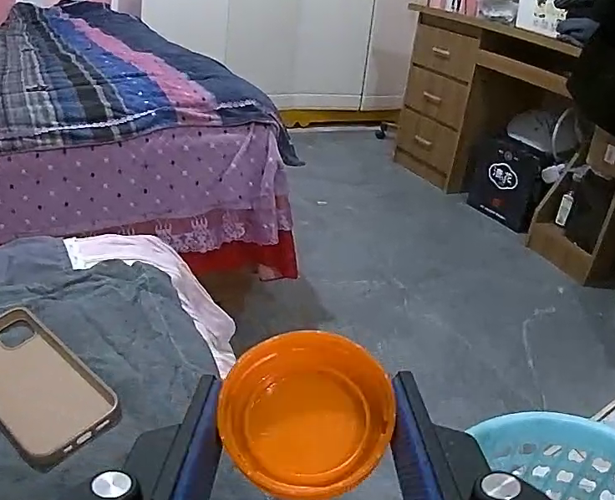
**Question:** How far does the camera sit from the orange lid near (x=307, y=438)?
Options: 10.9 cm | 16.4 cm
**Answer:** 10.9 cm

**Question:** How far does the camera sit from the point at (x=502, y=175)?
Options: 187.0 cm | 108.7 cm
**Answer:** 187.0 cm

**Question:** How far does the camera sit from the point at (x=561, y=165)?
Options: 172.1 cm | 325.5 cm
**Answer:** 172.1 cm

